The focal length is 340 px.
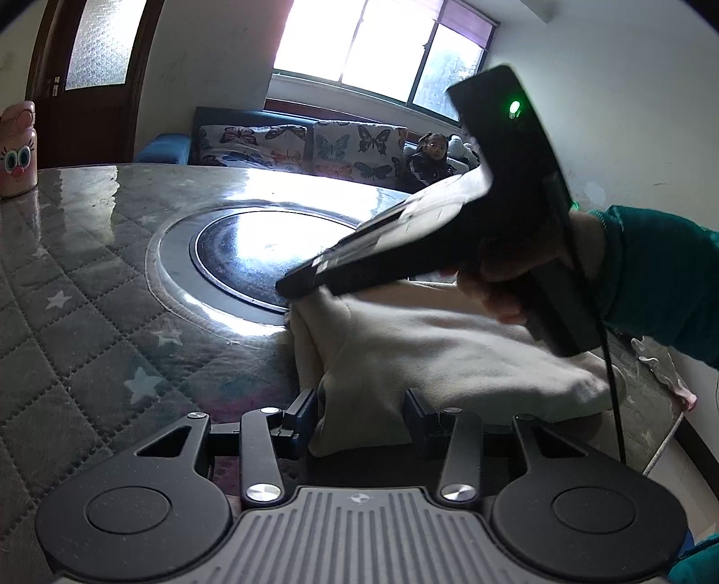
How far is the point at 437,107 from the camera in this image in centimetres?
275.5

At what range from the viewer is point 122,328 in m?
0.178

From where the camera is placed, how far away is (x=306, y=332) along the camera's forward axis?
0.202 m

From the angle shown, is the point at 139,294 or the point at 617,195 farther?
the point at 617,195

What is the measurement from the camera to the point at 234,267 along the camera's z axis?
0.926 feet

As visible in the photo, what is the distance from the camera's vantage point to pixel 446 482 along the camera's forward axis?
0.065 meters

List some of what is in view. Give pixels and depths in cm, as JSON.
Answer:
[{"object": "cream garment", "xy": [427, 342], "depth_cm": 20.7}]

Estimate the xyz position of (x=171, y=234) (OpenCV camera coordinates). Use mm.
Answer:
(-195, -84, 296)

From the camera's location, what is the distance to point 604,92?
5.071 ft

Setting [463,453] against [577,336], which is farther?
[577,336]

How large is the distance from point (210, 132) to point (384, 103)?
1.655 meters

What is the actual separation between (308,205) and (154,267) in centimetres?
27.2

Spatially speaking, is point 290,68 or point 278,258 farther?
point 290,68

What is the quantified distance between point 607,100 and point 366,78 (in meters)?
1.998

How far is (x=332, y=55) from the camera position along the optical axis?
211.6cm

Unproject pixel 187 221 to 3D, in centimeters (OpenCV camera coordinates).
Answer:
(-19.4, -10.5, 32.6)

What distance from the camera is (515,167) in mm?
118

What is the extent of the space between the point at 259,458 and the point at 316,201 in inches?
18.47
